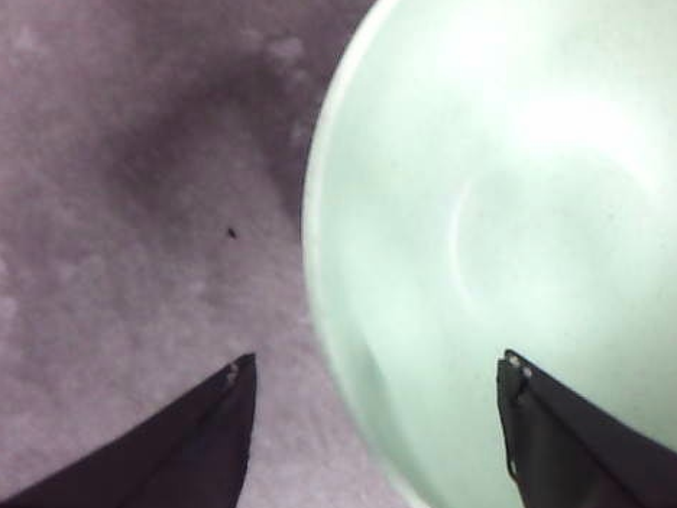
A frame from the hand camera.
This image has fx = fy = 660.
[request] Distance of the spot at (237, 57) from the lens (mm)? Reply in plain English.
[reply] The z-distance from the camera to the spot at (237, 57) is 241 millimetres.
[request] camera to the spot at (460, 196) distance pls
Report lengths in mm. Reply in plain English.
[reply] The depth of the spot at (460, 196) is 210 millimetres.
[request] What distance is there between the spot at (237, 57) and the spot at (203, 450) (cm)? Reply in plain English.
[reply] The 3D distance between the spot at (237, 57) and the spot at (203, 450) comes to 17.3 centimetres.
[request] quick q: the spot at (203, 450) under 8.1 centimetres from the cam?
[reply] no
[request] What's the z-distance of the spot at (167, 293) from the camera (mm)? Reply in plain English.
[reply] The distance between the lens and the spot at (167, 293) is 234 millimetres.
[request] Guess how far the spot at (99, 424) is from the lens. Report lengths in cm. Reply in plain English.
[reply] From where the picture was taken, the spot at (99, 424) is about 23.0 centimetres away.
